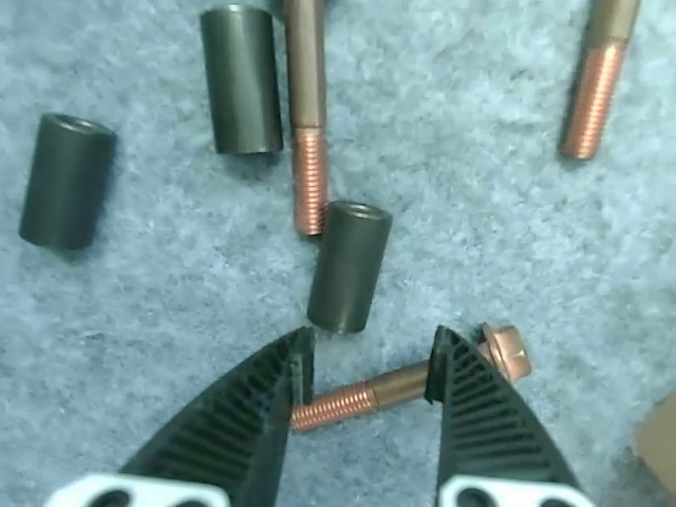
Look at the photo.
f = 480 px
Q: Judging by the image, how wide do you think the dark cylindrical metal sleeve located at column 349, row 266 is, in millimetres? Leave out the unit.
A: 17
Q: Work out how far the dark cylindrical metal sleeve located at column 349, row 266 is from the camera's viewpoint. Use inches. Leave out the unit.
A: 4.9
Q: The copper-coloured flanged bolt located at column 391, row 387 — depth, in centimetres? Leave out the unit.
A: 14.2
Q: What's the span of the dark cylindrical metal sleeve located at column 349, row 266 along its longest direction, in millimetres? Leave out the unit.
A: 36
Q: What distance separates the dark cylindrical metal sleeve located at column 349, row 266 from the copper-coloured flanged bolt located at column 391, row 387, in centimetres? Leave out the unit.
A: 4.2
